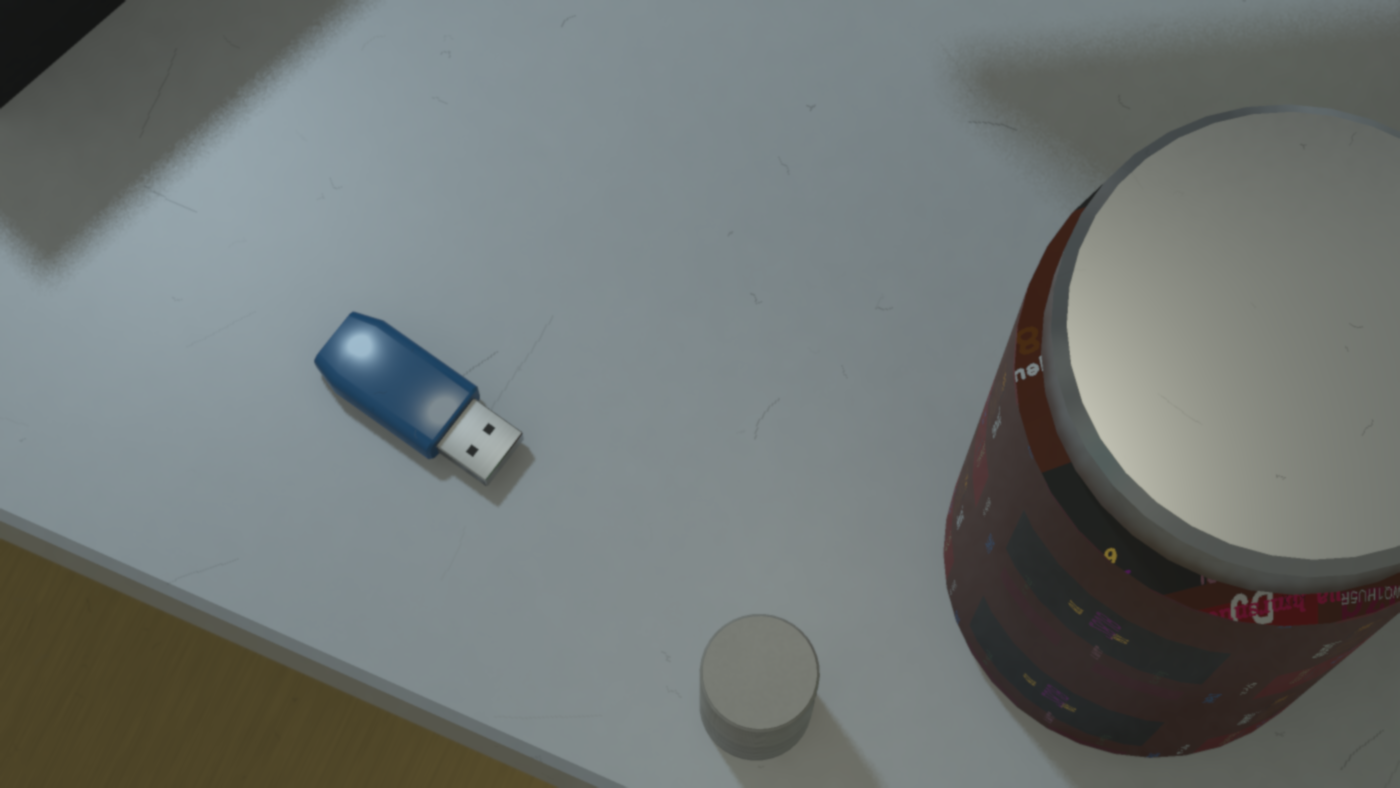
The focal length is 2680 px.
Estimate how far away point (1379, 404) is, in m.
0.373
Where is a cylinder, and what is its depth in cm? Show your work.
Location: (758, 686)
Edge pixels: (699, 687), (817, 687)
Size in pixels = 817 − 699 = 118 px
True size ≈ 2.1 cm
Distance = focal length × true size / size in pixels = 2680 × 2.1 / 118 = 47.7 cm
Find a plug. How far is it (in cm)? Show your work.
Location: (416, 396)
Edge pixels: (331, 336), (506, 461)
Size in pixels = √((506 − 331)² + (461 − 336)²) = 215 px
True size ≈ 4.2 cm
Distance = focal length × true size / size in pixels = 2680 × 4.2 / 215 = 52.4 cm
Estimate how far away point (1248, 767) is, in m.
0.502
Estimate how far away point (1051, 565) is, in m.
0.413
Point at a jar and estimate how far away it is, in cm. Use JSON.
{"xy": [1194, 439], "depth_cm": 37.1}
